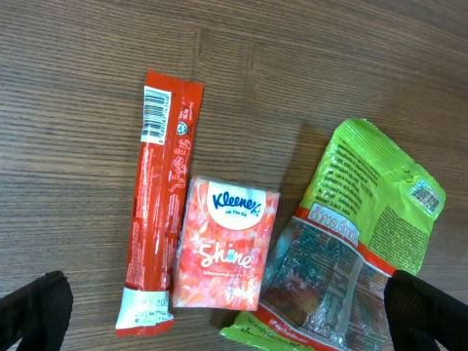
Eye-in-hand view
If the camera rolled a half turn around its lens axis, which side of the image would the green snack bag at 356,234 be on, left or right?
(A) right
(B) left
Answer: (B) left
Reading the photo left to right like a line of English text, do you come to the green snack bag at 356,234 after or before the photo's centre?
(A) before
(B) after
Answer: (B) after
